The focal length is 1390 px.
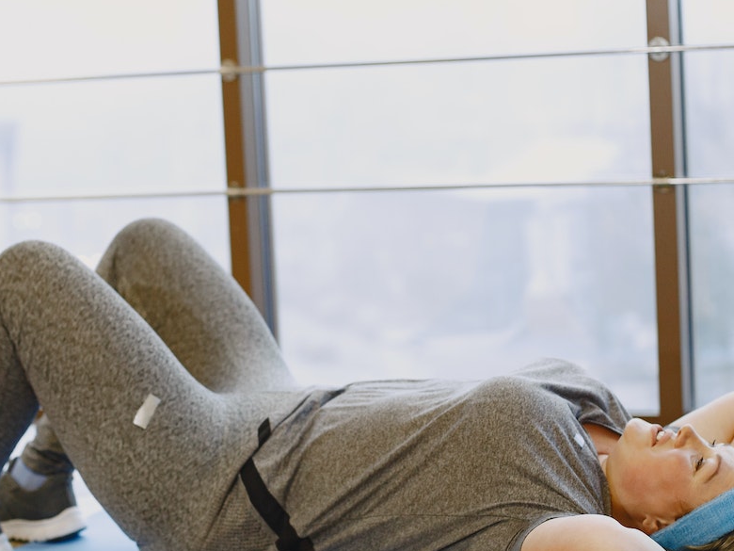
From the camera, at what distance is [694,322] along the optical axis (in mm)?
3001

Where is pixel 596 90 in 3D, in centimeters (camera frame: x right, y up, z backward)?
(50, 40, -303)

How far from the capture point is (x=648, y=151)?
300cm

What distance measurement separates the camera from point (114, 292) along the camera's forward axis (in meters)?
1.88

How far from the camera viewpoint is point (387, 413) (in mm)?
1824

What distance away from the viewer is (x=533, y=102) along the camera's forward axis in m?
3.07

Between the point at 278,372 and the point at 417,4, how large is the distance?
1.24 meters

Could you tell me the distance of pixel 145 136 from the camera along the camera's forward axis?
131 inches

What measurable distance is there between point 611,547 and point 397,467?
33 centimetres

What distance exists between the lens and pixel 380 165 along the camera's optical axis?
125 inches

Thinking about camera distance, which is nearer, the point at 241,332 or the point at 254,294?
the point at 241,332

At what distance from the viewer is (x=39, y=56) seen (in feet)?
11.1

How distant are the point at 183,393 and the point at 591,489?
0.56 meters

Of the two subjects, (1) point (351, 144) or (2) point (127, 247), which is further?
(1) point (351, 144)

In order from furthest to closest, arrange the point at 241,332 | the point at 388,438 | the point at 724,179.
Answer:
the point at 724,179 → the point at 241,332 → the point at 388,438

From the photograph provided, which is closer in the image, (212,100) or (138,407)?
(138,407)

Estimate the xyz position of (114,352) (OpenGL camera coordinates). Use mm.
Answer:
(-332, -102, -1826)

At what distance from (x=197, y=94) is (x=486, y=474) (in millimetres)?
1807

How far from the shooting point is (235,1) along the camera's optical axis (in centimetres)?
318

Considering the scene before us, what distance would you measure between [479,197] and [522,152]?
14cm

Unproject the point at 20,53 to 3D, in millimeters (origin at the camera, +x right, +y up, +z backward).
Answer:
(-840, 537, -3395)

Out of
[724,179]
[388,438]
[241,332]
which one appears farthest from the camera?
[724,179]

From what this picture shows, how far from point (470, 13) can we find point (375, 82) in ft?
0.86
